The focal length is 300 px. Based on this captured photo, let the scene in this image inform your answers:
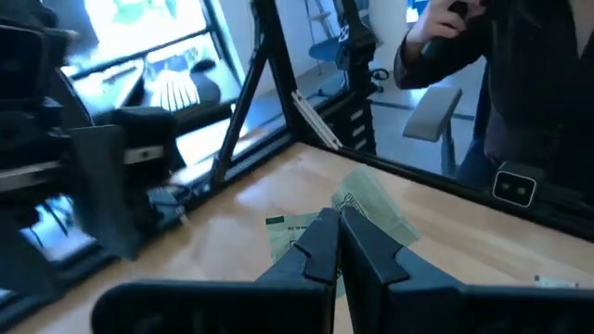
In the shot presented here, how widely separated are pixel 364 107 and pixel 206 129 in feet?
1.400

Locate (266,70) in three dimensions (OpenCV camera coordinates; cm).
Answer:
(-6.8, -20.6, 61.9)

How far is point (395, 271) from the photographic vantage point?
0.061 metres

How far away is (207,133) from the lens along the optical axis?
812 millimetres

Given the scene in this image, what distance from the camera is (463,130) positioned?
5.780ft

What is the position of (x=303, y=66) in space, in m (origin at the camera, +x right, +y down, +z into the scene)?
(0.037, -1.114, 3.221)

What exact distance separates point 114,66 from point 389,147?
254.5 cm

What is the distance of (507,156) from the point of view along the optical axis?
731 mm

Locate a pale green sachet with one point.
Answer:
(376, 206)

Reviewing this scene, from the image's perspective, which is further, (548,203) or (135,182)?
(548,203)

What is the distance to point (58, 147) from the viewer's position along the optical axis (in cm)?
17.3

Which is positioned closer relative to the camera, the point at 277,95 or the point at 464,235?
the point at 464,235

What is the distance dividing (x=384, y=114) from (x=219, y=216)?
198.2 cm

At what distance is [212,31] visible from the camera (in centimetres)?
308.2

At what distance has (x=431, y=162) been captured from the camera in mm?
1653

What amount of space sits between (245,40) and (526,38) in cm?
289.9

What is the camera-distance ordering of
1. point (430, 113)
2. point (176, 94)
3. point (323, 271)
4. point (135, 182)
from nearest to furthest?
point (323, 271)
point (135, 182)
point (430, 113)
point (176, 94)

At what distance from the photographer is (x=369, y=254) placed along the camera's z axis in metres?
0.069
